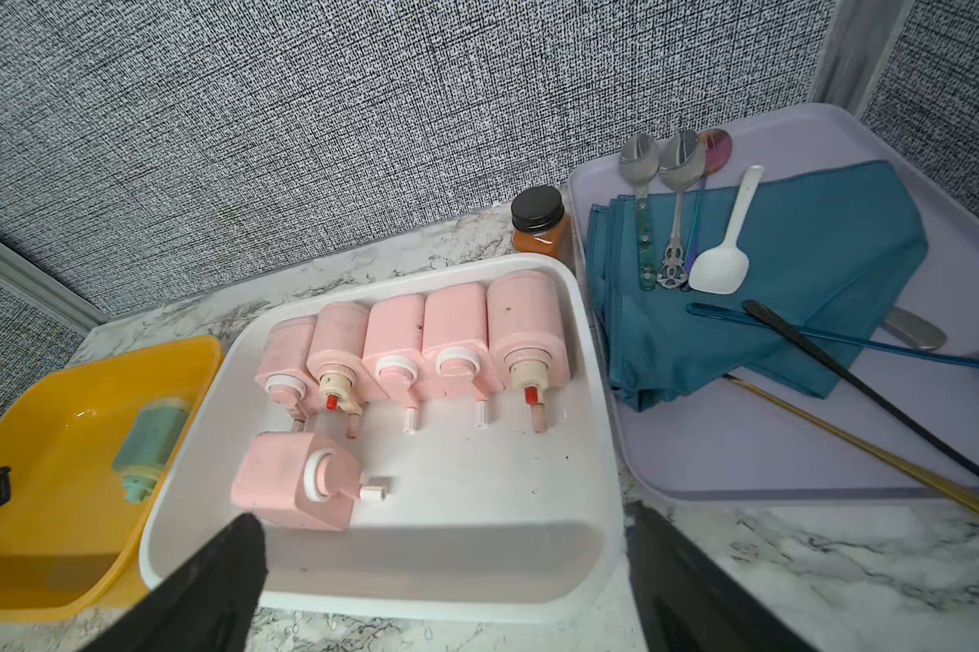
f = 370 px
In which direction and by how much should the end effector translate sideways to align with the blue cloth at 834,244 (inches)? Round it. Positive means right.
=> +12
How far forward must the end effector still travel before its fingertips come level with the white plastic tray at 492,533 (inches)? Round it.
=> 5
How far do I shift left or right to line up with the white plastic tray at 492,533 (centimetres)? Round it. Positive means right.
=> +3
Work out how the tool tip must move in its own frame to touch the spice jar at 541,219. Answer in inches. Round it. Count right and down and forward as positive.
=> (+3, -1, +10)
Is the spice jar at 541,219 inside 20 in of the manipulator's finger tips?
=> yes
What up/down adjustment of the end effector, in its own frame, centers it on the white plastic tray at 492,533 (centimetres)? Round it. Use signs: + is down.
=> +16
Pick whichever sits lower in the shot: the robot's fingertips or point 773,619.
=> point 773,619
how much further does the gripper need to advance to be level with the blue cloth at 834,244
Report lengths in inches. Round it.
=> 9
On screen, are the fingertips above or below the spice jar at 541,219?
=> below
